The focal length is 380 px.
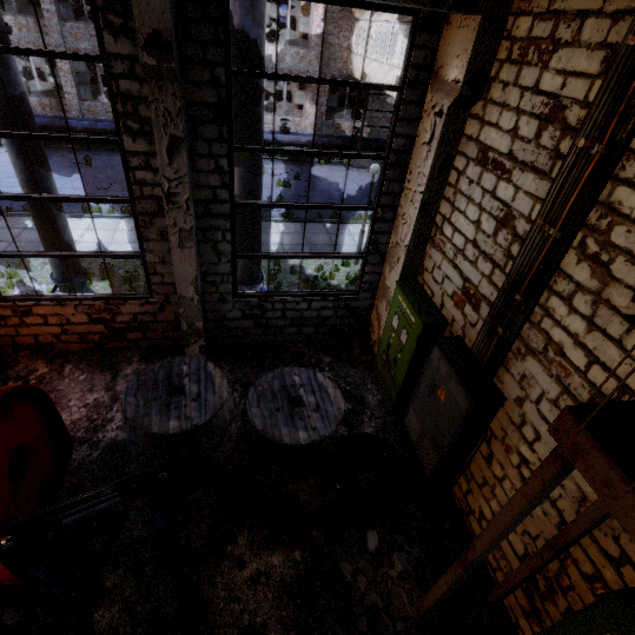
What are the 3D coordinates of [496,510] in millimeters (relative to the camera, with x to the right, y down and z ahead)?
(2629, 2855, 5522)

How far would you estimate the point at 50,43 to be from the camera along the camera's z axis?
1965 centimetres

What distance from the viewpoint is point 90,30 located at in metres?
19.7

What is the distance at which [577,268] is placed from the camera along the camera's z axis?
4180 millimetres

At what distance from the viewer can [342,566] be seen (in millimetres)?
5456

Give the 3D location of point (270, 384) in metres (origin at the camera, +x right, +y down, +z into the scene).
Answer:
(-0.80, 1.13, 6.27)

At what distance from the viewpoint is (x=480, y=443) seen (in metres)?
5.50

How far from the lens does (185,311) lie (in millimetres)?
7202

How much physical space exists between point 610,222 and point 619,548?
3254 millimetres

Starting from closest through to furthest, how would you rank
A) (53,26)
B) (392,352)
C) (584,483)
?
(584,483), (392,352), (53,26)

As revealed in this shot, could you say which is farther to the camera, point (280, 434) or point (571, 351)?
point (280, 434)

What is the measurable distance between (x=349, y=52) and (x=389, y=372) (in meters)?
22.1

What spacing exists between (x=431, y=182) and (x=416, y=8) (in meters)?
2.44

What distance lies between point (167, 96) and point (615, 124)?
5148 millimetres

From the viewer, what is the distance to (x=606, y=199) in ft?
12.7

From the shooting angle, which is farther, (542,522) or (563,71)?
(542,522)

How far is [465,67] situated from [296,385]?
531 cm

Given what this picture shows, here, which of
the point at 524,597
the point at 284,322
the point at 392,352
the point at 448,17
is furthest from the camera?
the point at 284,322

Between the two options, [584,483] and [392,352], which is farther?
[392,352]

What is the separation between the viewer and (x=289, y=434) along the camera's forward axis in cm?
554

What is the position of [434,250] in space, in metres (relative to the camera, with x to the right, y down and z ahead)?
(2.16, -1.24, 7.10)

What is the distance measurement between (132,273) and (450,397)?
9.67 m

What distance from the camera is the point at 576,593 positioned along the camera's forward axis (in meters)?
4.23
